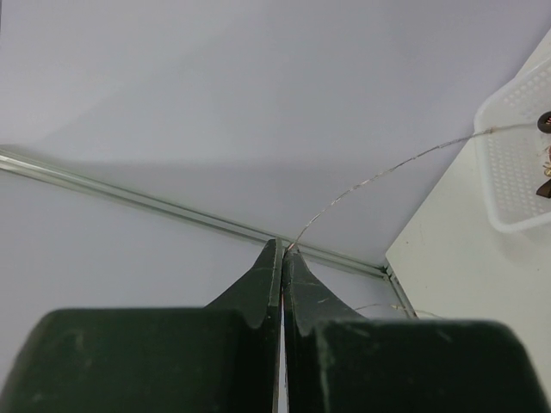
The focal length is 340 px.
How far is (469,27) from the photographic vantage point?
2.099 feet

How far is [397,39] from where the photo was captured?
64.1 centimetres

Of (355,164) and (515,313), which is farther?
(355,164)

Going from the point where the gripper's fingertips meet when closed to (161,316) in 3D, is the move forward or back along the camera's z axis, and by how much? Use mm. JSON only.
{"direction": "back", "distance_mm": 116}

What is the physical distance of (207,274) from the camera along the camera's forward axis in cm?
67.7

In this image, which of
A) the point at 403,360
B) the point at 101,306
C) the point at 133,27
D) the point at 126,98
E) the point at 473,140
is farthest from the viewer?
the point at 473,140

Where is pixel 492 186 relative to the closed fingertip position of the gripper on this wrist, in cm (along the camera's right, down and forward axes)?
(33.9, -5.2, 38.5)

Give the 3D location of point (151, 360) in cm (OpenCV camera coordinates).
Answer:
(-1.2, 1.4, 3.1)

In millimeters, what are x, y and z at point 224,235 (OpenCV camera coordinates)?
(-132, 67, 801)

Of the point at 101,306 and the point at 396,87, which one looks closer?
the point at 101,306

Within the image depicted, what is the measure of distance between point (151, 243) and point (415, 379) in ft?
2.341

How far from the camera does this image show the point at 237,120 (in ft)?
2.280

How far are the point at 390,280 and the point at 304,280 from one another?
0.869 m

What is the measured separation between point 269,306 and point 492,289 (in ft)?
2.101

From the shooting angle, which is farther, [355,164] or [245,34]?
[355,164]

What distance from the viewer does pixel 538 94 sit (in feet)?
1.799

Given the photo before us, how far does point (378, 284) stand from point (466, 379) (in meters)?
0.930

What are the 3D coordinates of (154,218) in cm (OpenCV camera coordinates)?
(-28.0, 2.5, 74.9)

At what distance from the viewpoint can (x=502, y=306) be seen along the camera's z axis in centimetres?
55.9

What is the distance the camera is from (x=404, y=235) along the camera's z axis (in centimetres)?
85.7

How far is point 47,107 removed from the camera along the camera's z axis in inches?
25.48

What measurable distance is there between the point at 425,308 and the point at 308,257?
0.971 feet

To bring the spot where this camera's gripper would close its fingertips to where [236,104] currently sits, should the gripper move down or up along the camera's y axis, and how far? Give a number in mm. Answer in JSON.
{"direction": "up", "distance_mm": 226}

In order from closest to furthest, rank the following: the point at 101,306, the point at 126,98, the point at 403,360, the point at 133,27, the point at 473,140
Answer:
the point at 403,360 → the point at 101,306 → the point at 133,27 → the point at 126,98 → the point at 473,140

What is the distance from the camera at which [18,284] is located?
0.506 m

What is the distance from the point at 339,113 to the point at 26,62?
59.9 cm

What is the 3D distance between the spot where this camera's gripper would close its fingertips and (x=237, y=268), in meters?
0.597
